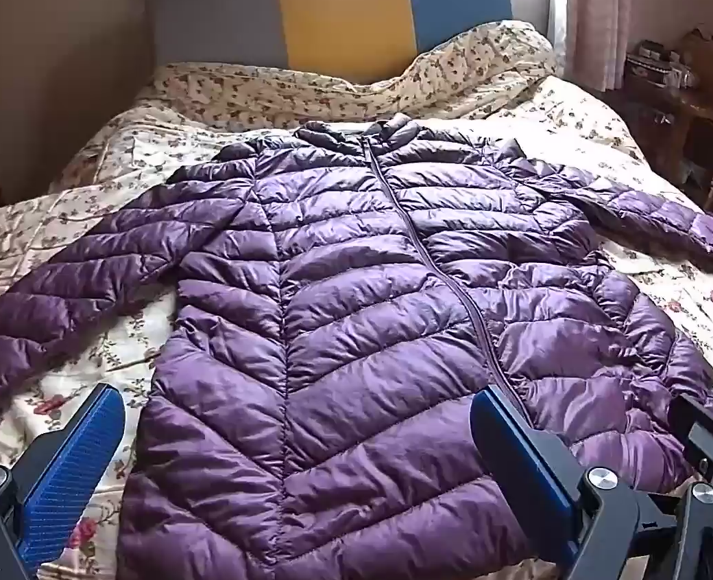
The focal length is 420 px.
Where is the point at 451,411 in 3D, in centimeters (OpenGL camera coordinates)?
(5.8, -7.2, -24.2)

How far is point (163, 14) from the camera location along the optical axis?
0.910 meters

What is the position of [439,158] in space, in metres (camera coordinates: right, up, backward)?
(0.119, 0.180, -0.561)

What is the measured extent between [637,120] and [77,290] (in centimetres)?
200.2

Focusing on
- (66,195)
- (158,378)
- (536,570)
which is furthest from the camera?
(66,195)

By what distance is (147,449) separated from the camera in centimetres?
22.5

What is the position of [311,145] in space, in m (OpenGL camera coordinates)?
(-0.060, 0.204, -0.570)

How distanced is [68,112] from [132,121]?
781 mm

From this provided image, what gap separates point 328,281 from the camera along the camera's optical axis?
350 mm

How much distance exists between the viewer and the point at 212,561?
180 millimetres

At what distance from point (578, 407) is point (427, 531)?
133 mm

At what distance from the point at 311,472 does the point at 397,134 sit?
0.493m

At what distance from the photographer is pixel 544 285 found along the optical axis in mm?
367

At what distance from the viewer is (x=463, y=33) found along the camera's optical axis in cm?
110.1

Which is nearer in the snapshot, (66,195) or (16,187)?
(66,195)

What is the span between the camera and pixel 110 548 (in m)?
0.193

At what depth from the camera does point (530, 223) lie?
438 mm

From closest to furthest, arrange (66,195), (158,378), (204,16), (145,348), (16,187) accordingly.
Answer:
1. (158,378)
2. (145,348)
3. (66,195)
4. (204,16)
5. (16,187)

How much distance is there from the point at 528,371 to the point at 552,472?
0.212 meters

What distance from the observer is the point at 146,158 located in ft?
2.296

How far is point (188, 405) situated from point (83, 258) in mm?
242

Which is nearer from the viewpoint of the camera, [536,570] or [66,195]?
[536,570]

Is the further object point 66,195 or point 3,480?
point 66,195
